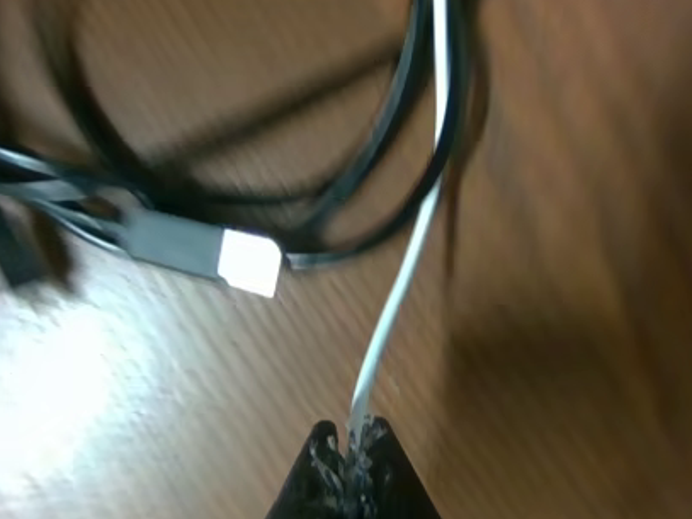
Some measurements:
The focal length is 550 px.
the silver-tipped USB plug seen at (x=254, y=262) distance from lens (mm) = 138
